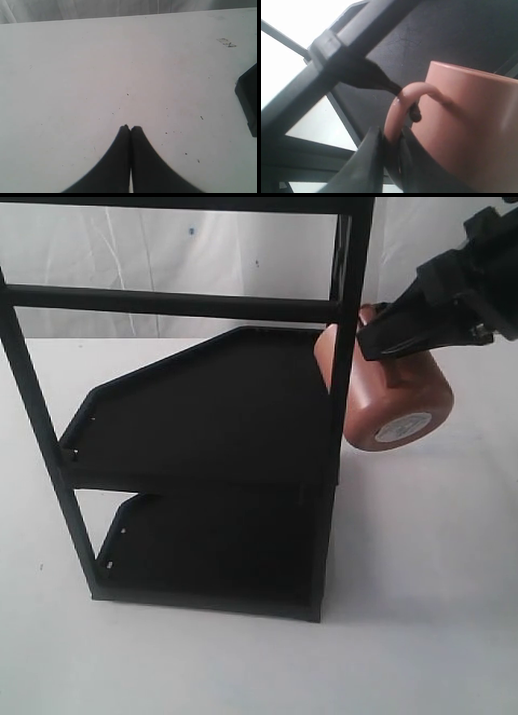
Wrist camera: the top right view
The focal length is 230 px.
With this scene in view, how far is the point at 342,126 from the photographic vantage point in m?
0.466

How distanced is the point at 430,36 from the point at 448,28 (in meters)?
0.020

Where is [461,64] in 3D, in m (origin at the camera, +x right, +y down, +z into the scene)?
(0.071, -0.032, 0.225)

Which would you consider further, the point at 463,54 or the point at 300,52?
the point at 300,52

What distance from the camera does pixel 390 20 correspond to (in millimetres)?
84

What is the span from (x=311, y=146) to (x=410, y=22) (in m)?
0.202

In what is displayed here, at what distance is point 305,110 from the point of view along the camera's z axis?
0.298 ft

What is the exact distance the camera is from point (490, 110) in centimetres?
10.9

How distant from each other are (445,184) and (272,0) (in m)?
0.916

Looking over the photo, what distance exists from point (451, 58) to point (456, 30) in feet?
0.113

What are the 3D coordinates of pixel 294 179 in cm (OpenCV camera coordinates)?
(-5.0, 4.3, 12.0)

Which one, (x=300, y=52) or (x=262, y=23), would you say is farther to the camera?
(x=300, y=52)

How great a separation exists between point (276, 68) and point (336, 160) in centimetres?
58.1

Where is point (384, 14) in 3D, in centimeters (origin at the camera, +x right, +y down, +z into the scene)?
(-0.2, -3.0, 8.1)

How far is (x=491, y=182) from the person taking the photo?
0.370 feet

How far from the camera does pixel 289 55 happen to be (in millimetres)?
630

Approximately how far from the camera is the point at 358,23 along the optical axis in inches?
3.23

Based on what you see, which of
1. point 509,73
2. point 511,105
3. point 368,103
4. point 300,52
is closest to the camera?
point 511,105

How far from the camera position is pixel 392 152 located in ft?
0.360

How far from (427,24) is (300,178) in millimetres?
208

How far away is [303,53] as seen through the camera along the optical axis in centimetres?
32.7

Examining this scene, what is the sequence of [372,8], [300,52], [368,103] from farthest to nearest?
1. [300,52]
2. [368,103]
3. [372,8]
